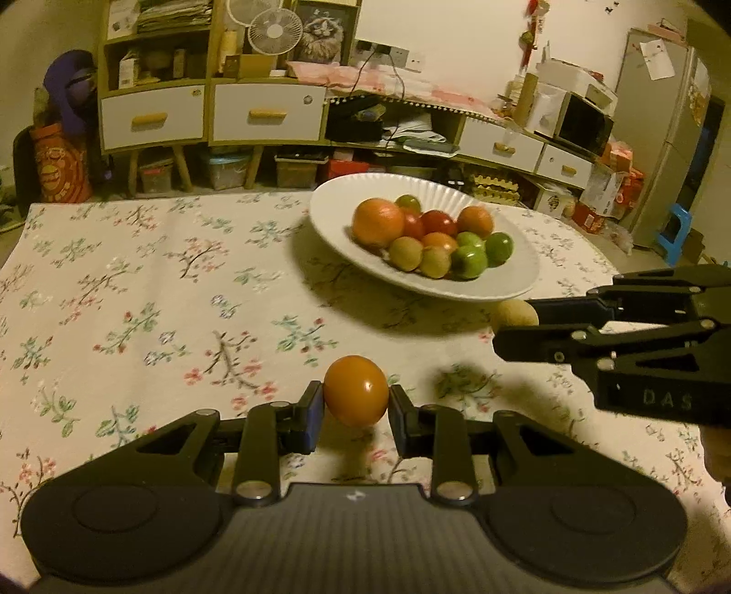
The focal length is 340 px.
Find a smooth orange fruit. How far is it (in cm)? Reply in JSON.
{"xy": [356, 388], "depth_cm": 13.9}
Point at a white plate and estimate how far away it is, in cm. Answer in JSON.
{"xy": [336, 198], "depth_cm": 29.8}
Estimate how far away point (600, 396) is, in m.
0.093
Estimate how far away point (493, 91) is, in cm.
127.8
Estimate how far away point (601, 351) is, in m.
0.103
